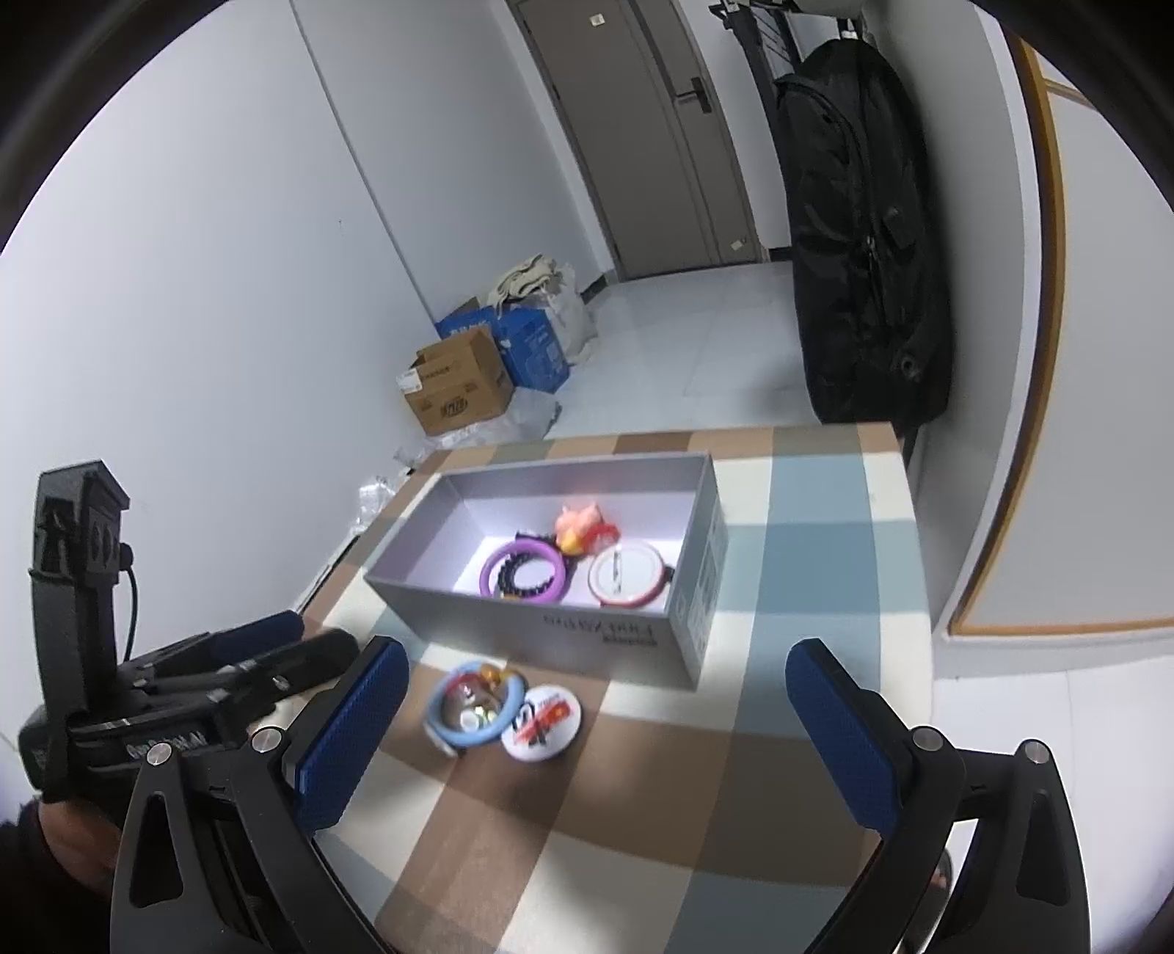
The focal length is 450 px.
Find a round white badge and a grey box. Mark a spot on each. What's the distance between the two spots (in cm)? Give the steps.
Round white badge: pixel (548, 723), depth ≈ 19.4 cm
Grey box: pixel (662, 498), depth ≈ 24.5 cm
Offset in the image plane ≈ 12.1 cm
Depth offset = 24.5 − 19.4 = 5.1 cm
Total distance = √(offset in the image plane² + depth offset²) = √(12.1² + 5.1²) = 13.1 cm
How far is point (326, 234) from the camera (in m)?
0.91
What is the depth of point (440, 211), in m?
1.28
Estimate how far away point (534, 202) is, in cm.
177.1
